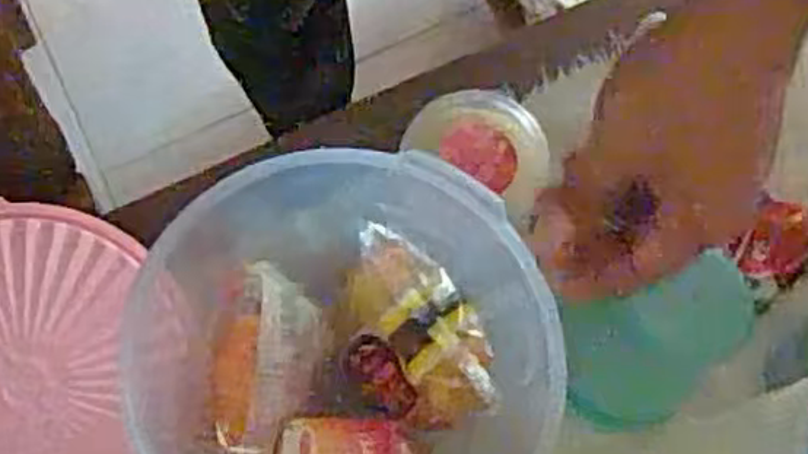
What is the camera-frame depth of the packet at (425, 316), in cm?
53.6
